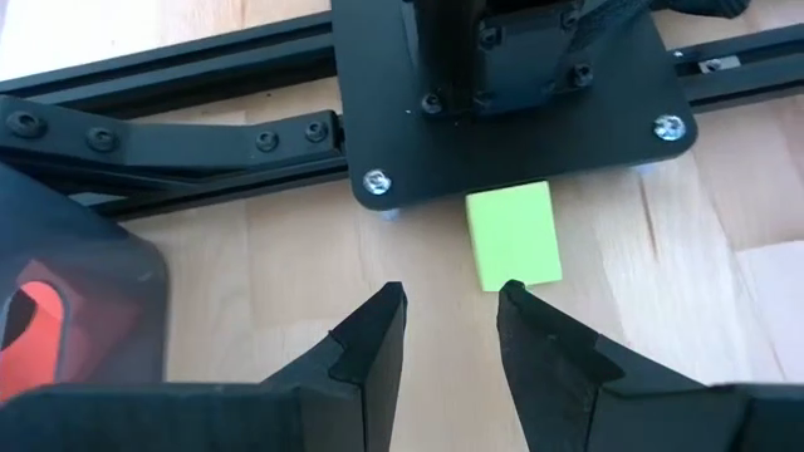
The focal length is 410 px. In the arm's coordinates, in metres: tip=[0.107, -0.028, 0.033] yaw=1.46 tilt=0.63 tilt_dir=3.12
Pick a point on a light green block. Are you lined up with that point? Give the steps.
Light green block: pixel (514, 236)
Spot straight below the gripper: (441, 314)
Offset right in the image ≈ 0.027 m
Offset up in the image ≈ 0.027 m
Image right, in the arm's axes = (cos(yaw), sin(yaw)) = (cos(1.46), sin(1.46)) = (0.111, 0.994)
Image up, in the arm's axes = (-sin(yaw), cos(yaw)) = (-0.994, 0.111)
Move = offset right × image right + offset up × image up = 0.027 × (0.111, 0.994) + 0.027 × (-0.994, 0.111) = (-0.024, 0.030) m
Goal = tip + move = (0.107, -0.028) + (-0.024, 0.030) = (0.083, 0.002) m
Distance to move = √((-0.024)² + 0.030²) = 0.038 m
Lined up (within 0.02 m)? 0.038 ≥ 0.02, so no
